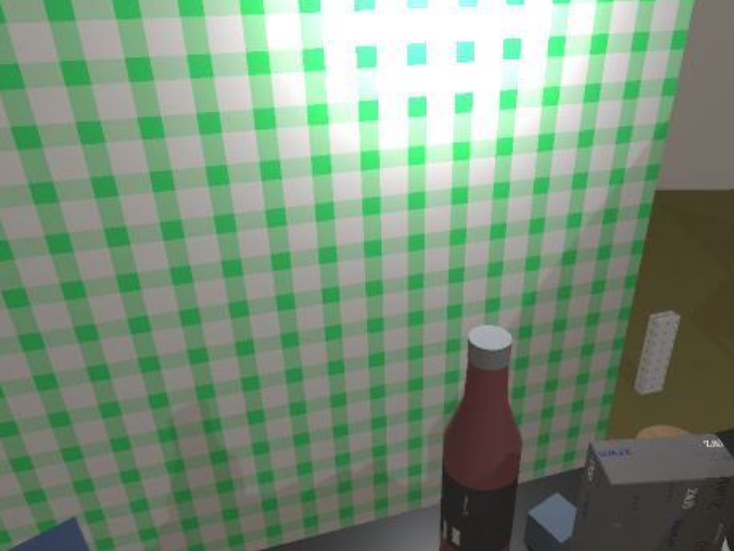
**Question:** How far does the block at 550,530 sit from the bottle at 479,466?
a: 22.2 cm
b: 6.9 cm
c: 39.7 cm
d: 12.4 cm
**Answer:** d: 12.4 cm

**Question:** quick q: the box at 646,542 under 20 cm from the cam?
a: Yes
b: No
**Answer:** b: No

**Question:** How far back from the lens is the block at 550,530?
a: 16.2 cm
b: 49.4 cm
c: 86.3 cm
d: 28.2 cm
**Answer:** b: 49.4 cm

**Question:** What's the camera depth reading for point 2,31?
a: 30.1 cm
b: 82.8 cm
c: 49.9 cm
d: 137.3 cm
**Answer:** c: 49.9 cm

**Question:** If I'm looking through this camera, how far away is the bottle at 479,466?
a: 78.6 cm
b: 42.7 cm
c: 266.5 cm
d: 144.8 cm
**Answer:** b: 42.7 cm

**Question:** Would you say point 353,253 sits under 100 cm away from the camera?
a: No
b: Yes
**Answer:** b: Yes

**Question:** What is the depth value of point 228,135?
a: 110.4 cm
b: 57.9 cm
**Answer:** b: 57.9 cm

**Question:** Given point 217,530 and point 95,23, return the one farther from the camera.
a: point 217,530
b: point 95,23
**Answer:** a: point 217,530

